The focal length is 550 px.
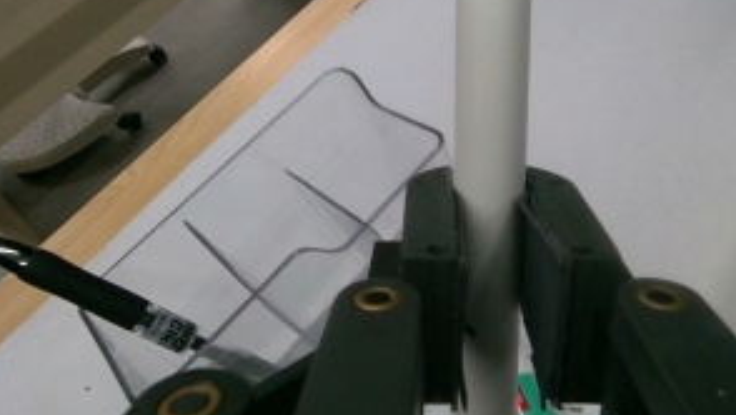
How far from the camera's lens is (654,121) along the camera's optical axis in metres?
0.27

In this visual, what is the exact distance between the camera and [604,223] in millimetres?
244

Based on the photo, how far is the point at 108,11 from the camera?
52.35 inches

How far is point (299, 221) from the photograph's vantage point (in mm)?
242

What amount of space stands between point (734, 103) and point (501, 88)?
234 millimetres

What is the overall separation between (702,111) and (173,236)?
0.25 metres

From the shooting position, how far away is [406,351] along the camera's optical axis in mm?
62

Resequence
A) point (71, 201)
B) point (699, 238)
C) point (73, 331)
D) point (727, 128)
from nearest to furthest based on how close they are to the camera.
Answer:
point (699, 238), point (727, 128), point (73, 331), point (71, 201)

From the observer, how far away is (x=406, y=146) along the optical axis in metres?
0.22

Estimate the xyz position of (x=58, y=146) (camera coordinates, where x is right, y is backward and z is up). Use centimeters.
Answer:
(-89.9, -169.0, 18.3)

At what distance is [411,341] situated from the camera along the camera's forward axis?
0.06 meters

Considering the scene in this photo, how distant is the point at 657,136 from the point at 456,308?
23.1 cm

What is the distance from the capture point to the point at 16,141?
176.9 cm

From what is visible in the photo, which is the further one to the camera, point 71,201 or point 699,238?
point 71,201

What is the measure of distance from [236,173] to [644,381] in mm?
180

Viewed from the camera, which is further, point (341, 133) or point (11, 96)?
point (11, 96)

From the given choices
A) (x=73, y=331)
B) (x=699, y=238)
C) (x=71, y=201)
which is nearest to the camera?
(x=699, y=238)

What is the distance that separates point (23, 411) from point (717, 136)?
394mm

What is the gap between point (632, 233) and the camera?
0.23 m

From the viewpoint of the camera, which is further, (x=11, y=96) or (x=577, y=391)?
(x=11, y=96)

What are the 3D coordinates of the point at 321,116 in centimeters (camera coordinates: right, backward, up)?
(-1.9, -22.9, 3.8)

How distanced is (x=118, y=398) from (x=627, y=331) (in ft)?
0.98

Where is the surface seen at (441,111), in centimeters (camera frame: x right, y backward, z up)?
(4.7, -33.4, 6.0)
